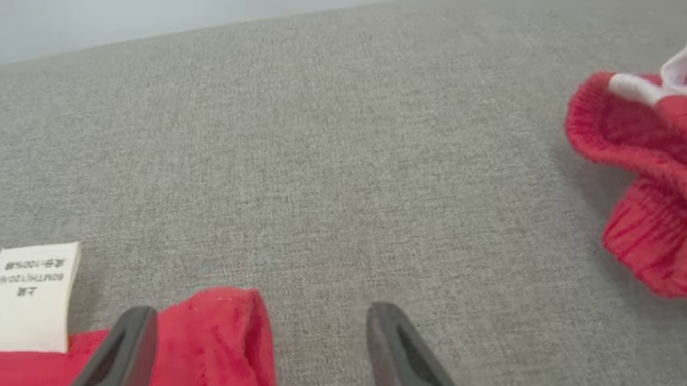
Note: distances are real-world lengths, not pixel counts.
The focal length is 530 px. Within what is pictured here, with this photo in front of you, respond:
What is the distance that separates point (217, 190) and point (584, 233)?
119 mm

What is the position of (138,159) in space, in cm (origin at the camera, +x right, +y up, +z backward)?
(-8.0, 1.3, -20.5)

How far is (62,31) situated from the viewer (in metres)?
0.457

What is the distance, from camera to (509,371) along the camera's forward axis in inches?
5.25

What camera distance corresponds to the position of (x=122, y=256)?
165 millimetres

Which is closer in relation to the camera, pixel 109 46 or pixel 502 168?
pixel 502 168

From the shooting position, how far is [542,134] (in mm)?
207

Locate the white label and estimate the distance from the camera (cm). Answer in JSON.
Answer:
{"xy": [28, 297], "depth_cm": 13.7}

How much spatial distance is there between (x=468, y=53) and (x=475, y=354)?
0.159 metres

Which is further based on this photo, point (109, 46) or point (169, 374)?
point (109, 46)

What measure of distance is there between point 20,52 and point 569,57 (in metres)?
0.434

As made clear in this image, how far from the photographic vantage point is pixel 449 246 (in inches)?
6.49

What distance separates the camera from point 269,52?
27.2 cm

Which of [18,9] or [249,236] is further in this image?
[18,9]

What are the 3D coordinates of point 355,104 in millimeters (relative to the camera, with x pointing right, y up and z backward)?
(4, 34, -227)

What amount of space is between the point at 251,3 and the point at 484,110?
306 mm

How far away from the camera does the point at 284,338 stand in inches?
5.56

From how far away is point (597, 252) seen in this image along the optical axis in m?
0.162
